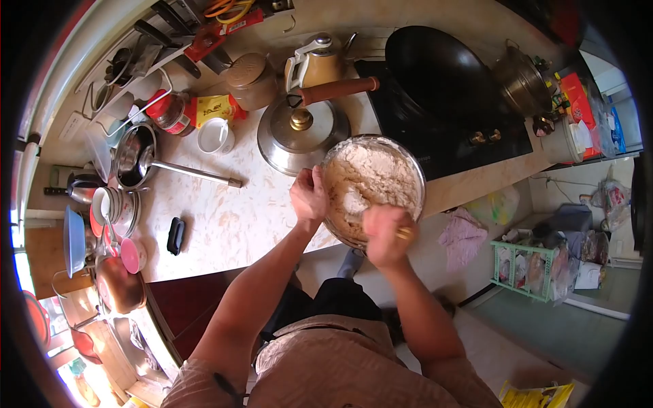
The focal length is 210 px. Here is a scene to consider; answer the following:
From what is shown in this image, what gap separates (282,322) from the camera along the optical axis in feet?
1.55

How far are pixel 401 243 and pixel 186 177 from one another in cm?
59.1

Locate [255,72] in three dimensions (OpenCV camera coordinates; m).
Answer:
(-0.168, -0.293, 0.379)

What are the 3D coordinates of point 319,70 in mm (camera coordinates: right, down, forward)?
(-28, -336, 451)

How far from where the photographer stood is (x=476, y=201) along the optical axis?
103.4cm

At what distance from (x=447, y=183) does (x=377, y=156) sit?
26.2 centimetres

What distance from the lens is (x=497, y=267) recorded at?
0.92 metres

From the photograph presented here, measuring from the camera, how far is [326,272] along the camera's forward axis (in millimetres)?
1211

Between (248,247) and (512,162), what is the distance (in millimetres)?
861

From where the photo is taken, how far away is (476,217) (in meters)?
1.07

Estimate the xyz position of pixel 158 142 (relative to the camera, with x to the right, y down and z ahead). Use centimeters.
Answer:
(-59.1, -21.1, 51.5)

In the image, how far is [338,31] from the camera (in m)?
0.43

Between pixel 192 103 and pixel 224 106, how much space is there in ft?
0.38

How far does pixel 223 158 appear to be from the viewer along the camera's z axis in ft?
1.67

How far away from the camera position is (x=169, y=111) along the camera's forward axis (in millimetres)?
408

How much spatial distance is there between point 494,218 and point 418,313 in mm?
936

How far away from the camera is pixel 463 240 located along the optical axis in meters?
1.09
